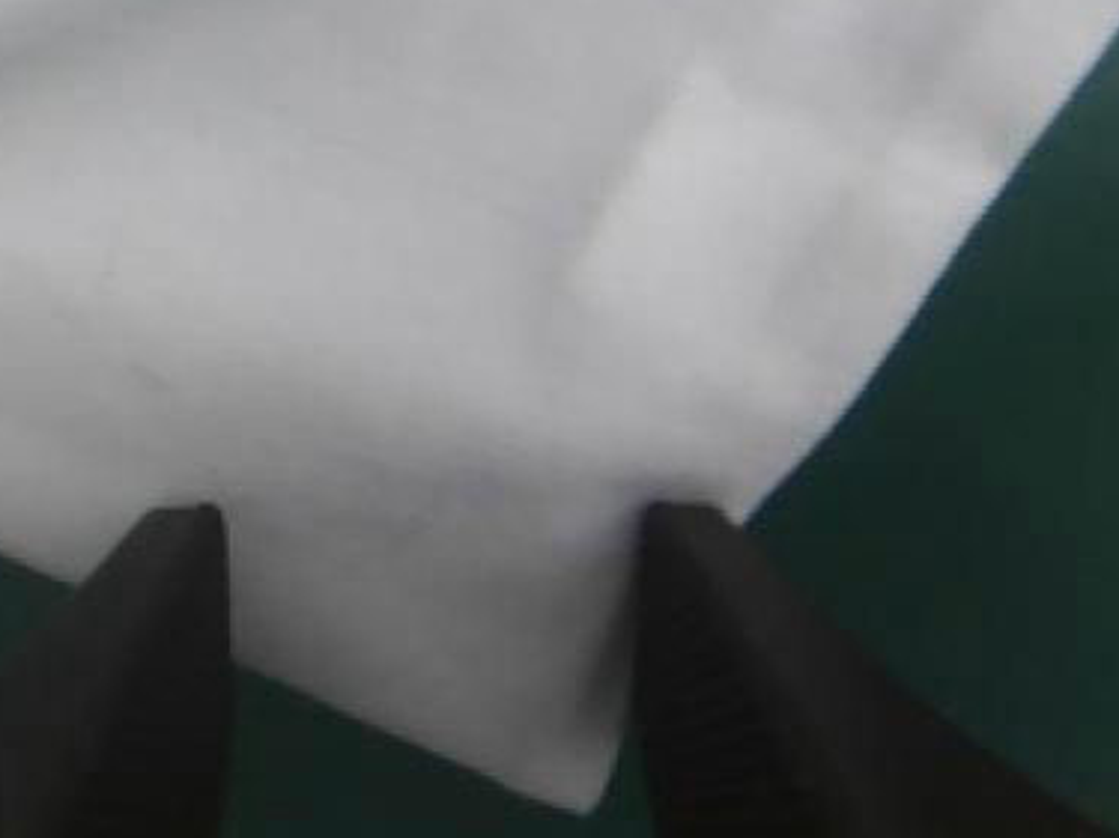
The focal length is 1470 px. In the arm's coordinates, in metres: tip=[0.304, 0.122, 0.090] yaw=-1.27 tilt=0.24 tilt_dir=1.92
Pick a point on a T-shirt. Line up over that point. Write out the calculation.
T-shirt: at (204, 28)
Spot straight below the gripper: (453, 530)
Gap right in the image: about -0.024 m
Gap up in the image: about 0.044 m
Image right, in the arm's axes = (cos(yaw), sin(yaw)) = (cos(-1.27), sin(-1.27)) = (0.296, -0.955)
Image up, in the arm's axes = (-sin(yaw), cos(yaw)) = (0.955, 0.296)
Move = gap right * image right + gap up * image up = -0.024 * (0.296, -0.955) + 0.044 * (0.955, 0.296) = (0.035, 0.036) m
Goal = tip + move = (0.304, 0.122) + (0.035, 0.036) = (0.339, 0.158) m
Distance to move = sqrt(0.035^2 + 0.036^2) = 0.050 m
Lined up already (within 0.02 m)? 0.050 >= 0.02, so no
